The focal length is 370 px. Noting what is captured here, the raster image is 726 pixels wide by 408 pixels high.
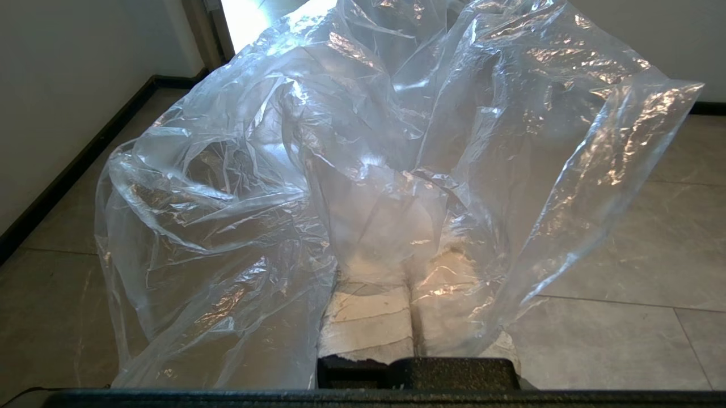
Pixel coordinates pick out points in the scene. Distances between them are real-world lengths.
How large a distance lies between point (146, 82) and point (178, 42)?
19.7 cm

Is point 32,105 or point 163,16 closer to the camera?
point 32,105

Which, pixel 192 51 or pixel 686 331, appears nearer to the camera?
pixel 686 331

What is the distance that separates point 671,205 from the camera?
97.2 cm

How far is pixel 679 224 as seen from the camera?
0.929m

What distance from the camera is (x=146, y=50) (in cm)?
131.1

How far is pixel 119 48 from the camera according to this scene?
119.6 centimetres

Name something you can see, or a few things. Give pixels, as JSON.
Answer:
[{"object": "trash bag", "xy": [363, 169]}]

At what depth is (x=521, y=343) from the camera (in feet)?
2.375

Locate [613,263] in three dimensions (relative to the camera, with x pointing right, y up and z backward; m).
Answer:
(0.577, -0.135, -0.850)

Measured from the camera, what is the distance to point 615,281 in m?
0.820

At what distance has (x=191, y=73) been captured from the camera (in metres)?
1.366

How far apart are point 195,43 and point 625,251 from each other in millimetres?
1499

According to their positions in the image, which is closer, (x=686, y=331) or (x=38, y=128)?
(x=686, y=331)

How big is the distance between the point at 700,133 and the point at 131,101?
1.906 meters

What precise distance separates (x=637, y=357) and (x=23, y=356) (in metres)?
1.211

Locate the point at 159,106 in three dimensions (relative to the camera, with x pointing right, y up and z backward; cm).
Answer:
(-73.5, 35.4, -130.4)

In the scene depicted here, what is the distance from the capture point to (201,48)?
1.360 meters
